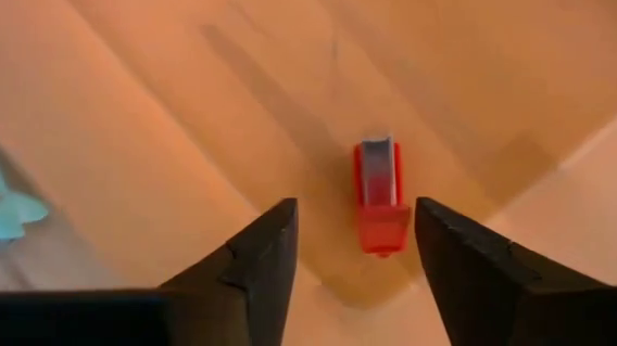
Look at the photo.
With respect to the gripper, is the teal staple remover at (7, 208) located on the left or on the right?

left

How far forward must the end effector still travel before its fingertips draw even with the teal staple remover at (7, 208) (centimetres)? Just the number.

2.9

